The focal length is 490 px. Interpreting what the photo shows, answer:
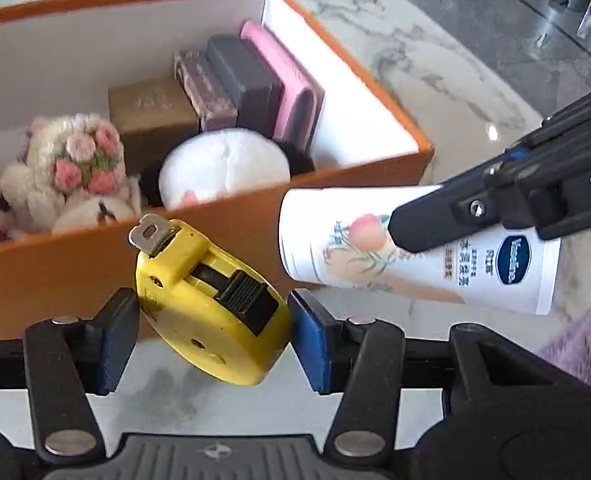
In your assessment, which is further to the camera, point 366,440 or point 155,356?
point 155,356

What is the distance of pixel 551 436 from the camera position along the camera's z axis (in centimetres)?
6.3

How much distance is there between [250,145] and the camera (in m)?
0.325

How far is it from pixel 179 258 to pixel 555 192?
0.356ft

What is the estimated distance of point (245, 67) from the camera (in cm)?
37.3

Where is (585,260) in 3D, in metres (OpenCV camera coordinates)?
(0.291, 0.028, 0.432)

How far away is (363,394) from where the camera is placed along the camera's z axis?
7.9 centimetres

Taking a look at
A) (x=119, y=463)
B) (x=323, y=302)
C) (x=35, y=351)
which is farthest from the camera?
(x=323, y=302)

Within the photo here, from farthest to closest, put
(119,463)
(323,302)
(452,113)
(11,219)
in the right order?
1. (452,113)
2. (323,302)
3. (11,219)
4. (119,463)

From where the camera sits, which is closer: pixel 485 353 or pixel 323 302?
pixel 485 353

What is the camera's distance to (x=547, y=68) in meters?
1.652

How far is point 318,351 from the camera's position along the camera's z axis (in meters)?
0.112

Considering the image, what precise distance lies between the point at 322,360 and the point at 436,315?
270 mm

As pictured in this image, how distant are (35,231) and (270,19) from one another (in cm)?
27.2

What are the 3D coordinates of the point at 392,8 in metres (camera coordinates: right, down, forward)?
(0.156, -0.341, 0.678)

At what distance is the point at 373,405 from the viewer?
0.076m

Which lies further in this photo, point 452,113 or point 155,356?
point 452,113

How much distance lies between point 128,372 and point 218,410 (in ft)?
0.196

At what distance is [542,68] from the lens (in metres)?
1.643

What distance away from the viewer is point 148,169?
0.365 m

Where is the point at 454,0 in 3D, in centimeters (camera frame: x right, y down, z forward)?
(70.5, -97.4, 184.3)

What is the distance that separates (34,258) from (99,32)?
24.4 centimetres
